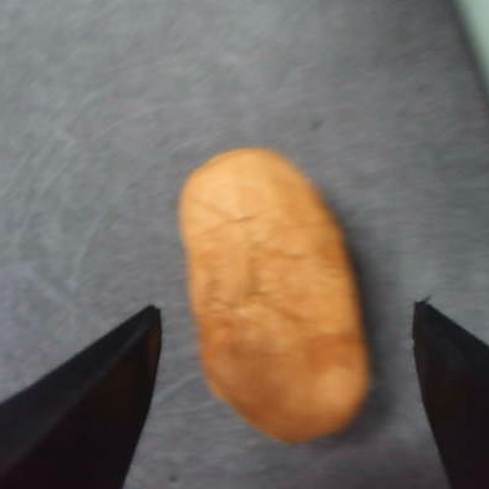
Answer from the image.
Looking at this photo, what's the depth of the potato? Round it.
Answer: 7 inches.
